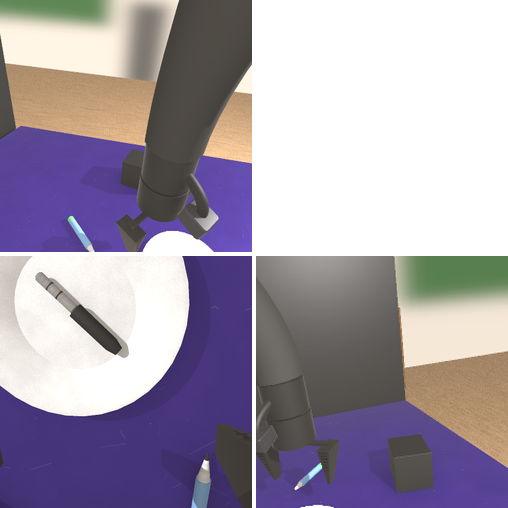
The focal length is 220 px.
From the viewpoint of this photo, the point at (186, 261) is 5.6in away.
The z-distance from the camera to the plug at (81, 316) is 5.5in.
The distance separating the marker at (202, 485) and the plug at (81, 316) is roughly 6.3in.
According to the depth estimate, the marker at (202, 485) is 7.2in from the camera.
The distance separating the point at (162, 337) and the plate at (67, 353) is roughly 2.6in.
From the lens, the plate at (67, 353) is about 6.3in away.
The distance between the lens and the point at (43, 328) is 6.1in.
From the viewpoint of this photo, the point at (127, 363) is 6.1in away.
